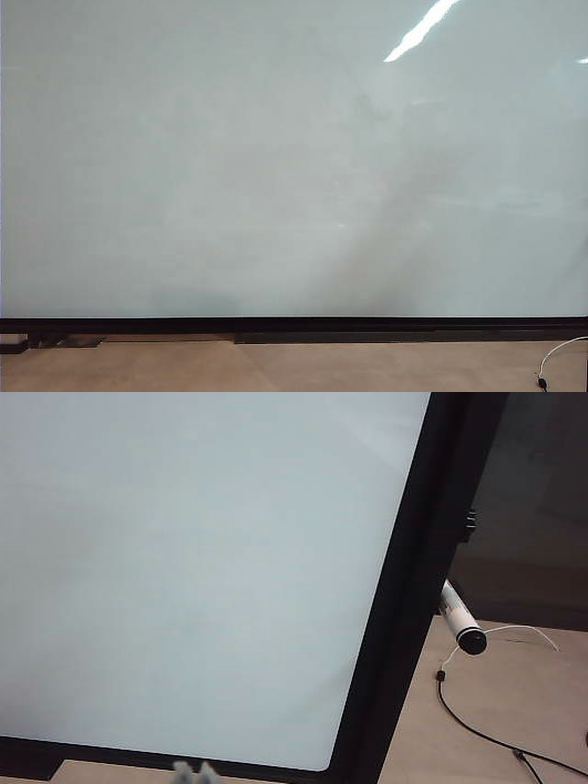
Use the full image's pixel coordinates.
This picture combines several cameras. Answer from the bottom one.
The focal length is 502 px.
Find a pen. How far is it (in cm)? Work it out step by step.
Pixel: (458, 620)
Opposite edges: (448, 627), (470, 612)
Size in the image = √((470 - 448)² + (627 - 612)²) = 27 px
Real size ≈ 1.6 cm
Distance = focal length × real size / size in the image = 502 × 1.6 / 27 = 29.7 cm
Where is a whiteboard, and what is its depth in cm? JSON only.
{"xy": [135, 524], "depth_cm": 32.9}
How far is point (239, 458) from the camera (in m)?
0.306
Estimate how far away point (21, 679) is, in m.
0.390
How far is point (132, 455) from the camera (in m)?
0.309
